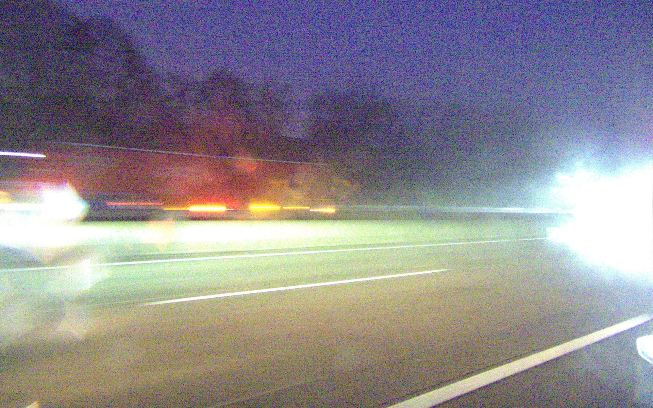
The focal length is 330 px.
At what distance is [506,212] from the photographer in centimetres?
2134

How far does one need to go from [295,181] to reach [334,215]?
1099 centimetres

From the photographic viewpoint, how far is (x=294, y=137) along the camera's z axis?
59035 mm

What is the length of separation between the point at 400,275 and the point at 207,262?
4540 millimetres

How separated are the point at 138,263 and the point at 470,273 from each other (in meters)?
7.56

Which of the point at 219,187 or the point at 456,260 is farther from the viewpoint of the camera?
the point at 219,187

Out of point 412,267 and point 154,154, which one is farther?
point 154,154

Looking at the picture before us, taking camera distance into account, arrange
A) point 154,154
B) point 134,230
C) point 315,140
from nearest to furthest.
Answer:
point 134,230, point 154,154, point 315,140

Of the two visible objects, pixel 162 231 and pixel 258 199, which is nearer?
pixel 162 231

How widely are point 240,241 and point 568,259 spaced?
9.85 m

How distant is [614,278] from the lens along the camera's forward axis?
7.20 metres

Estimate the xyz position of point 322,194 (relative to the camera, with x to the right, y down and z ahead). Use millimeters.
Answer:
(-470, -879, 26451)

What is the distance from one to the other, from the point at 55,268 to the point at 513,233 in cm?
1965

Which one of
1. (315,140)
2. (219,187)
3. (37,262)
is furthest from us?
(315,140)

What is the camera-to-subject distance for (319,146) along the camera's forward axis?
201 feet

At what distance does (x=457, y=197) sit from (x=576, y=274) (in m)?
51.0

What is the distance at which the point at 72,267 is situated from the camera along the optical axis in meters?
7.26

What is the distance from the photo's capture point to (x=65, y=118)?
141ft

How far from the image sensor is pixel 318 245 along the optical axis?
1136cm

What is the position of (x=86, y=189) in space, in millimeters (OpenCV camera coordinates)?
(-13565, -890, 18701)

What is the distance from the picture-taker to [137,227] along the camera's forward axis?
9.52 m

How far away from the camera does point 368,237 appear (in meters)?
13.4

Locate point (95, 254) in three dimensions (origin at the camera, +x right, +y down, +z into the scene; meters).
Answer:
(-6.13, 1.22, 8.81)
